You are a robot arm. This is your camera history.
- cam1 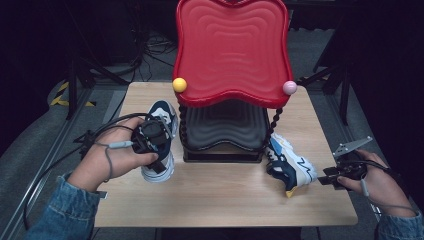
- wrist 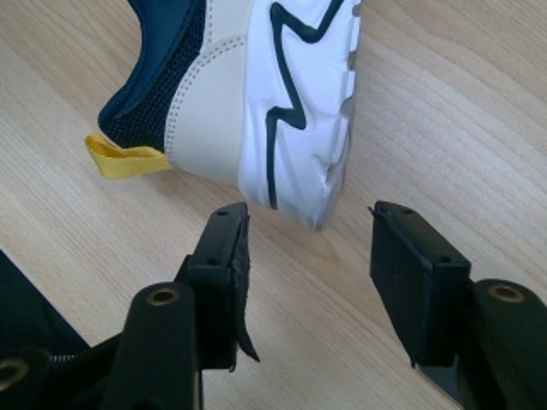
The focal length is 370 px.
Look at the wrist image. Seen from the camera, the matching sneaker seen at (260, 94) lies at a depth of 12 cm.
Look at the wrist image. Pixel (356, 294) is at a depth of 18 cm.
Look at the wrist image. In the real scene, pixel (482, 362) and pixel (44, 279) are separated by 21 cm, point to point.
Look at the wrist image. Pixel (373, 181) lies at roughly 19 cm from the camera.
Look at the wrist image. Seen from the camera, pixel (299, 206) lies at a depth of 13 cm.
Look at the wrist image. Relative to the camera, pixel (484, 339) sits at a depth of 6 cm.
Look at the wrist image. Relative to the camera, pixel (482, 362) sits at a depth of 6 cm.
